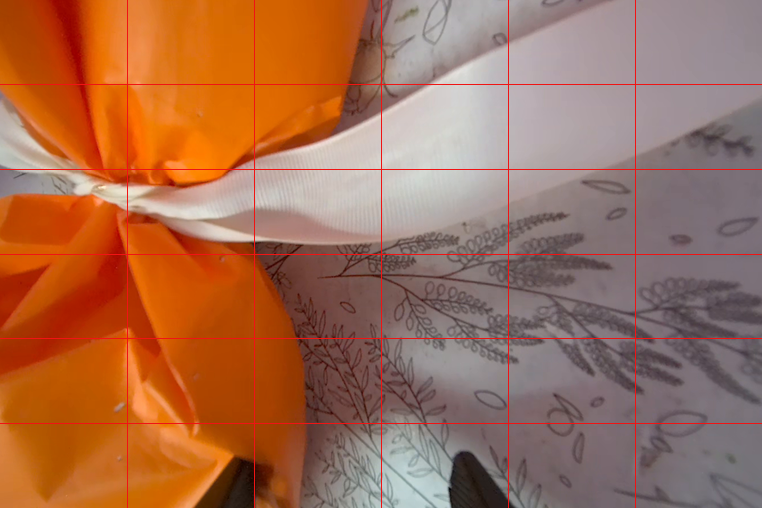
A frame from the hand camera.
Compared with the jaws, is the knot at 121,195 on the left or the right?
left

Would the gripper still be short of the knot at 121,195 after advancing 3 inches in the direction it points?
no

